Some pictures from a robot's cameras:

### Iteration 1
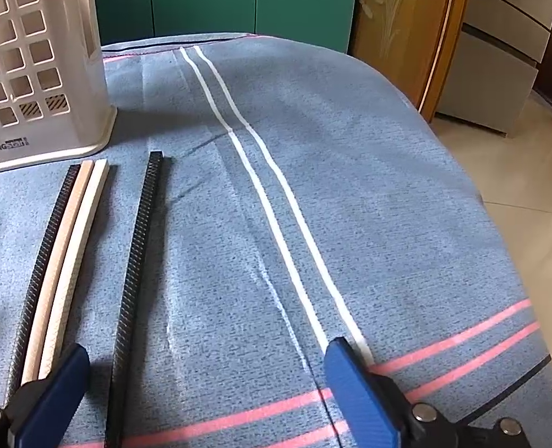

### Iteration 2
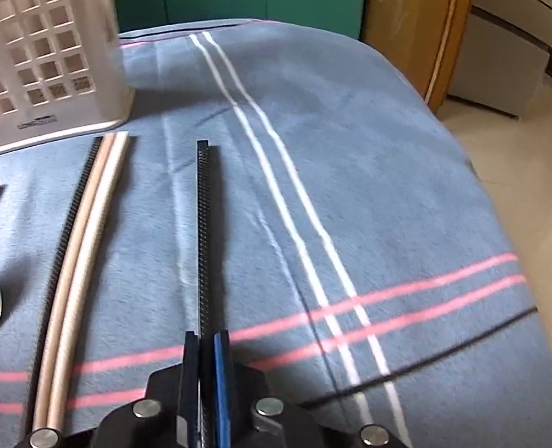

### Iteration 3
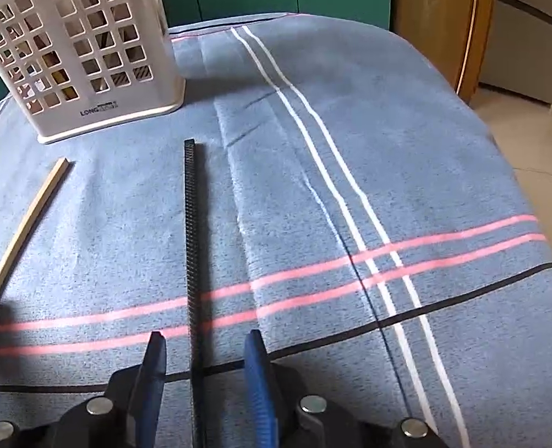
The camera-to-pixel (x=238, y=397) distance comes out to 120 mm.
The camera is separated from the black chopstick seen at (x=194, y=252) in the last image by 165 mm.
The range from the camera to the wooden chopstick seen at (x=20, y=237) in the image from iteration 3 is 171 mm.
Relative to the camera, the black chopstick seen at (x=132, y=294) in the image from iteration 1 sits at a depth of 125 mm.
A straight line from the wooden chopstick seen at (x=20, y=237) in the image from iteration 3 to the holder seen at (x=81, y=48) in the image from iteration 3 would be 141 mm long.
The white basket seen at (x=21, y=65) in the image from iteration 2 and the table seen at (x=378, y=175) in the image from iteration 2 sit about 234 mm from each other.
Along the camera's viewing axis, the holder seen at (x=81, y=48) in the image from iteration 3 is 190 mm out.
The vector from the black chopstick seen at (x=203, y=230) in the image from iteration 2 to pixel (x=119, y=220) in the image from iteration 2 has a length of 46 mm.
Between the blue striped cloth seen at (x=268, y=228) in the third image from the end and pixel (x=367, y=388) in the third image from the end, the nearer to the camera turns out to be pixel (x=367, y=388) in the third image from the end.
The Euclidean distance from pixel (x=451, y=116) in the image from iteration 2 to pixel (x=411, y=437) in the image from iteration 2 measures 1561 mm.
